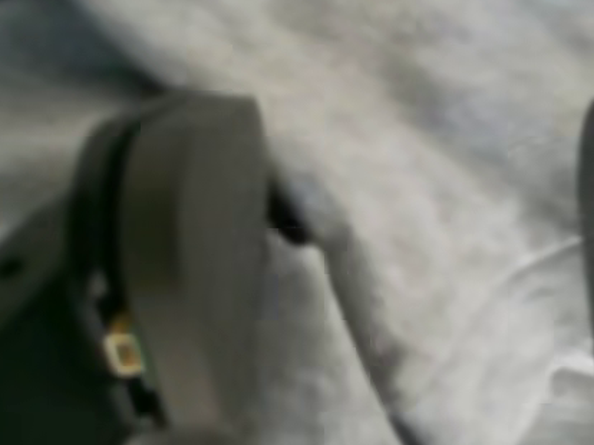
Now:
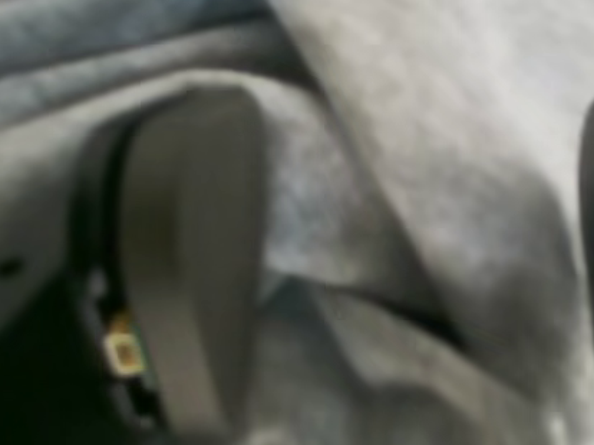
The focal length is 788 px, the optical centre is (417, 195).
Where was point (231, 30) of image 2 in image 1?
out of view
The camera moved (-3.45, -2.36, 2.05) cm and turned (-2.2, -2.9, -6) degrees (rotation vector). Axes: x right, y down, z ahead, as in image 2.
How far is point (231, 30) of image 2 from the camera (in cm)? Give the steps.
In image 1: out of view, so can't triangulate
Depth ≈ 13.2 cm
